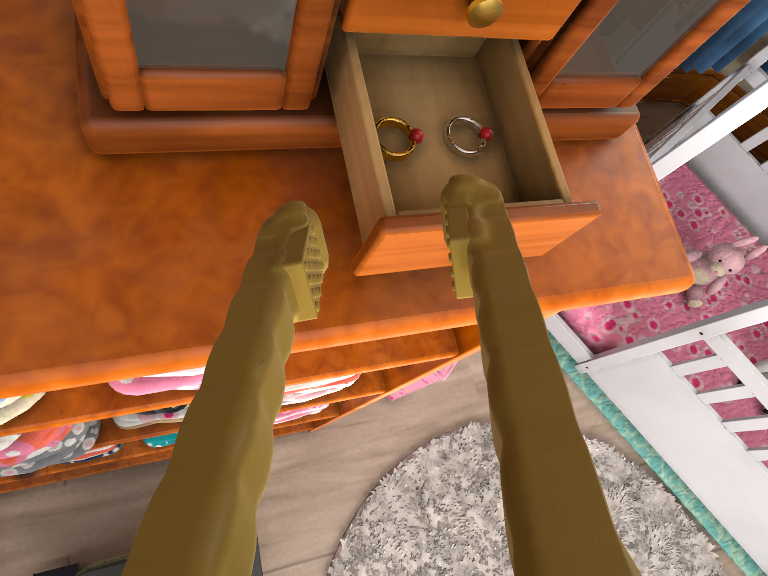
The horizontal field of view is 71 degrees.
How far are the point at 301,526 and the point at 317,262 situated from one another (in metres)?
1.534

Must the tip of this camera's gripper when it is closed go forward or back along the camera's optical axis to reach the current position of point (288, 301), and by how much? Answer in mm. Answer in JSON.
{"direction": "back", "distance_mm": 33}

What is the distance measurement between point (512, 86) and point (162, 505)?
243 millimetres

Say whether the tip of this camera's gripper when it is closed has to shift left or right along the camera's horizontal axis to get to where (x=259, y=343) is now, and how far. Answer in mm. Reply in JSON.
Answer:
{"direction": "left", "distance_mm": 25}

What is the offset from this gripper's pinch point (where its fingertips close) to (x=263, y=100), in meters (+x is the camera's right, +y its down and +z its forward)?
(-0.054, -0.065, 0.069)

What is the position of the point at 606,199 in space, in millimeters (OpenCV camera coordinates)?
(138, -55, 332)

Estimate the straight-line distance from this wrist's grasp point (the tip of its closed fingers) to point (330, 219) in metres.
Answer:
0.107

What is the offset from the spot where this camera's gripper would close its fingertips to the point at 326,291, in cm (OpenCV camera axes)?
(-2.8, 2.1, 8.9)

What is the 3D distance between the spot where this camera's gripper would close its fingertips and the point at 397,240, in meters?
0.032

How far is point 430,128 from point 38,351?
0.200 meters

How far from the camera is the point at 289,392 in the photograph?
0.705 meters

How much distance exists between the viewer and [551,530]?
0.063 metres

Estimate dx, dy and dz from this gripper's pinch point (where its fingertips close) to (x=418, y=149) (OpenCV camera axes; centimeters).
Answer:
(1.7, -4.8, 8.6)

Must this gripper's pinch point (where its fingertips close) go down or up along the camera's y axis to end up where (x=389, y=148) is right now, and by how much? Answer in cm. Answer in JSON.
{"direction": "up", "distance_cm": 4.7}

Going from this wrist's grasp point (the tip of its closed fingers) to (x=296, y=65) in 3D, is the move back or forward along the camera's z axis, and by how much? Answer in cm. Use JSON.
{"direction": "forward", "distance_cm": 5.2}

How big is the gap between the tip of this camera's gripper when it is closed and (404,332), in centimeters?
11.0

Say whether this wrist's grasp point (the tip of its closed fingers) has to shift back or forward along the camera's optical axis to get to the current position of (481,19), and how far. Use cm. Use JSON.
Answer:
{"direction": "forward", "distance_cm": 3.1}

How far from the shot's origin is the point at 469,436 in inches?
67.98

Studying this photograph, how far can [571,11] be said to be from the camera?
0.751 feet

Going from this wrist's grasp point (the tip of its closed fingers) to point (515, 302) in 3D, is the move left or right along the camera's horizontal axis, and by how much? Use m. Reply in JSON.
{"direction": "right", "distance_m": 0.027}
